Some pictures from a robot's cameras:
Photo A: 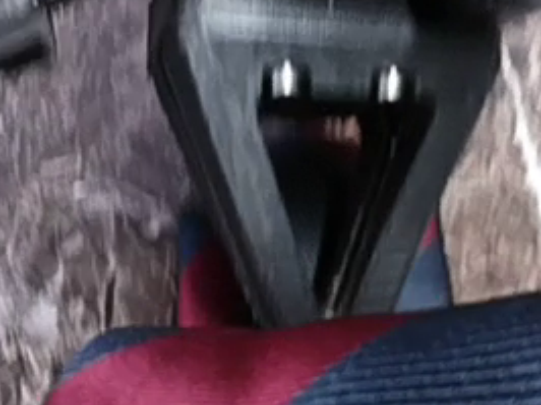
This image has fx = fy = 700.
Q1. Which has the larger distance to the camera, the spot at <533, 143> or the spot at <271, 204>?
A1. the spot at <533, 143>

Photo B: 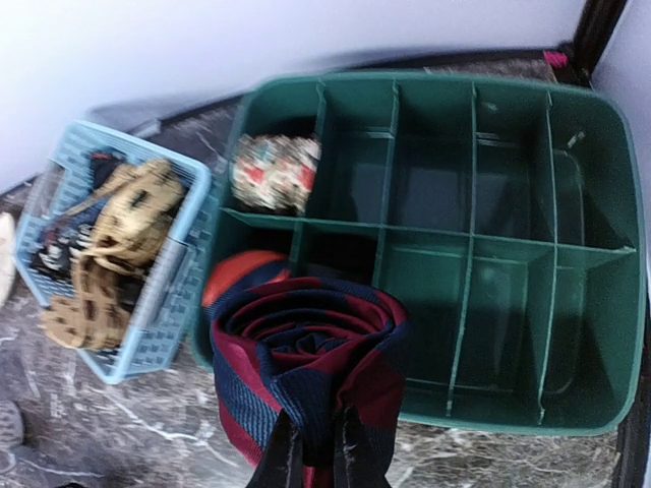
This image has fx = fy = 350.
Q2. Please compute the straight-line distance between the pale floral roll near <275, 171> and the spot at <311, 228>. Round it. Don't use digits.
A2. five centimetres

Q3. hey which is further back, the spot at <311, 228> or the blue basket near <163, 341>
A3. the blue basket near <163, 341>

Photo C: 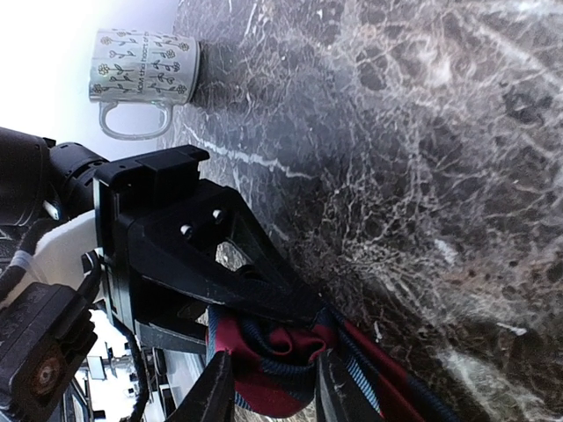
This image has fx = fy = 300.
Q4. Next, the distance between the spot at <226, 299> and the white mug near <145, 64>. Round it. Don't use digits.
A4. twenty-seven centimetres

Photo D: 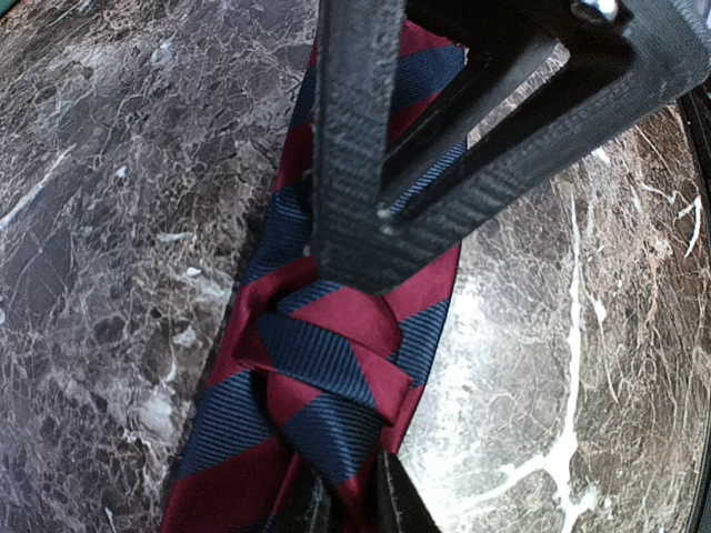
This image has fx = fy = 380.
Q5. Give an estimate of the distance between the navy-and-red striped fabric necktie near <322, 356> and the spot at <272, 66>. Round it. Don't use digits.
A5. eleven centimetres

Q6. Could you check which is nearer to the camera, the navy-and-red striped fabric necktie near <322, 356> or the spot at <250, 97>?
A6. the navy-and-red striped fabric necktie near <322, 356>

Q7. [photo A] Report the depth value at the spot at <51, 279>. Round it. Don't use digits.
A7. eighteen centimetres

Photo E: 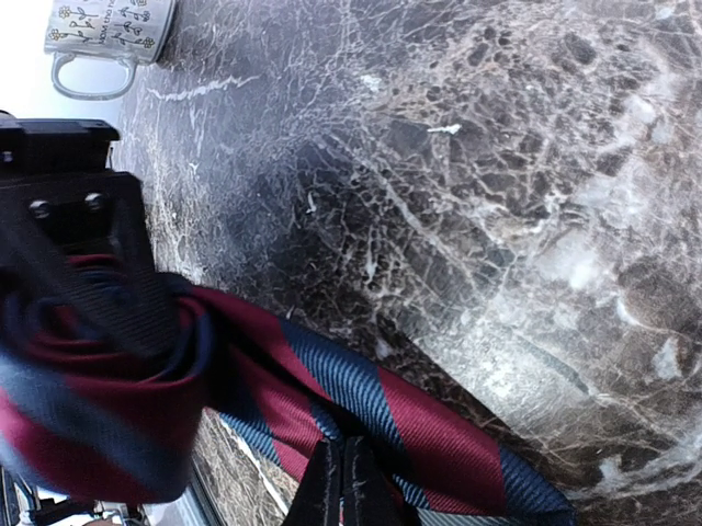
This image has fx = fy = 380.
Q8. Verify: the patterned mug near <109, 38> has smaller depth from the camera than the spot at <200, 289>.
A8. no

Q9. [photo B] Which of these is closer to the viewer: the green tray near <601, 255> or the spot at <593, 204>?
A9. the green tray near <601, 255>

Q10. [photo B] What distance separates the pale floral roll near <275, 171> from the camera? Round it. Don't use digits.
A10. twenty-five centimetres

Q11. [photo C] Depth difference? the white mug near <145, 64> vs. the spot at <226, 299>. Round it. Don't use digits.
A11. sixteen centimetres

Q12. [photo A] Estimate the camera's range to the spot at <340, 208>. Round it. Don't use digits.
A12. fifteen centimetres

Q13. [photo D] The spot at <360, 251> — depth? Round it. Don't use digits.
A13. seven centimetres

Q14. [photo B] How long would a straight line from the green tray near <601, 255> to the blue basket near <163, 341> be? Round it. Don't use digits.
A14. thirty-seven centimetres

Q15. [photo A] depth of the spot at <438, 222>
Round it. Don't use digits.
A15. seventeen centimetres

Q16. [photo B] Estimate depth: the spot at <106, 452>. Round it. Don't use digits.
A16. thirty-three centimetres

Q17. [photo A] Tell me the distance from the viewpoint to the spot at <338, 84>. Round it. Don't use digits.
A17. thirteen centimetres

